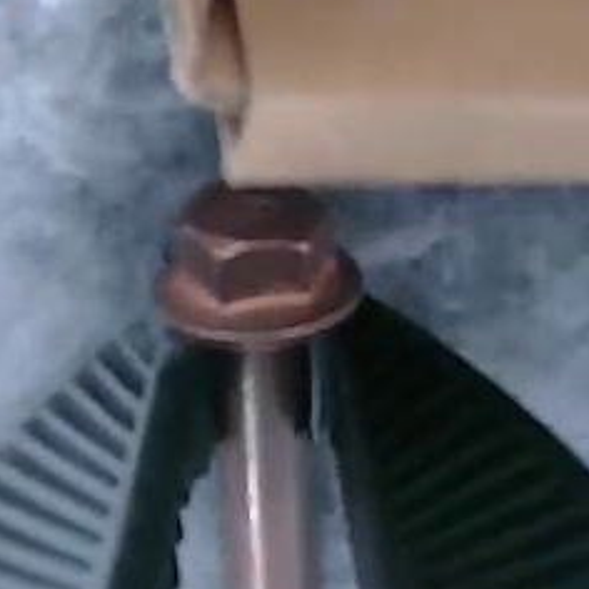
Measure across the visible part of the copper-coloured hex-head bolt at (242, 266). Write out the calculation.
Actual size ~ 1.9 cm
Edges: (170, 260), (361, 278)
Apparent size = sqrt((361 - 170)**2 + (278 - 260)**2) = 192 px
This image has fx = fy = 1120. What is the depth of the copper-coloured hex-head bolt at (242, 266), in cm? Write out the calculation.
Depth = focal length * actual size / apparent size = 1120 * 1.9 / 192 = 11.1 cm
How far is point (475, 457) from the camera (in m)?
0.100
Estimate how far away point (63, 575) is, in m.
0.087
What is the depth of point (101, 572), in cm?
8.8
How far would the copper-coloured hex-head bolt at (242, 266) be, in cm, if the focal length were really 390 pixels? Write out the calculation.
Depth = focal length * actual size / apparent size = 390 * 1.9 / 192 = 3.9 cm
